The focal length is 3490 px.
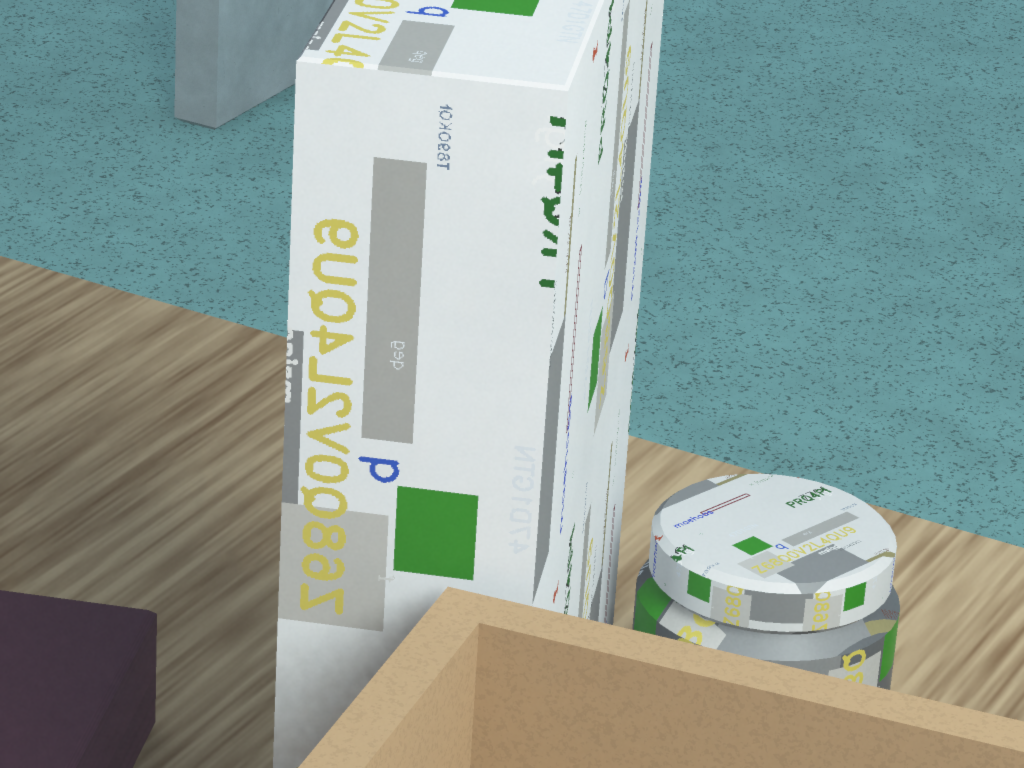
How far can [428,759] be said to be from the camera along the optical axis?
69.9 centimetres

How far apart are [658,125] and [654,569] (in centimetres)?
218.4

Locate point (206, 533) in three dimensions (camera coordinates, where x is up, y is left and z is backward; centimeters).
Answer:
(-4.7, 9.6, -109.5)

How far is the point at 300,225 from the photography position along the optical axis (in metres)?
0.701

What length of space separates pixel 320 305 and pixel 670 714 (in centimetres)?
10.9

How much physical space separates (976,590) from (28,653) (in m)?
0.312

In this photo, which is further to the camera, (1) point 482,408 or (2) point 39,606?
(2) point 39,606

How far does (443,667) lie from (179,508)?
42.3cm

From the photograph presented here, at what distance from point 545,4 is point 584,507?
150 millimetres

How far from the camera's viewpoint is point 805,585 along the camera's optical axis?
0.884 m

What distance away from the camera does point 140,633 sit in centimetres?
96.1

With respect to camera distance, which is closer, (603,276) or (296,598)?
(296,598)

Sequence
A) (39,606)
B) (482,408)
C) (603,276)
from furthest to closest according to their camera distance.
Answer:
1. (39,606)
2. (603,276)
3. (482,408)

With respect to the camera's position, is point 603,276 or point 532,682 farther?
point 603,276

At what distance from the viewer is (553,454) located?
73.6 cm

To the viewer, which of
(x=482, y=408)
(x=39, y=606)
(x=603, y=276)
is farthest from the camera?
(x=39, y=606)

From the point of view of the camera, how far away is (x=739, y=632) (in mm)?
891

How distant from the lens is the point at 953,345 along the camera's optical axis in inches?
106.00

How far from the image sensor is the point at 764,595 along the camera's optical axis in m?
0.883

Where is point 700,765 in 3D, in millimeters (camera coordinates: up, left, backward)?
(-77, -38, -708)

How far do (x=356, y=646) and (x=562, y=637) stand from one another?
2.10 inches

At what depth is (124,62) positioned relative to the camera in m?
3.135

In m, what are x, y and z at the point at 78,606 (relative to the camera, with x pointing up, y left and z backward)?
(-0.062, 0.121, -0.970)
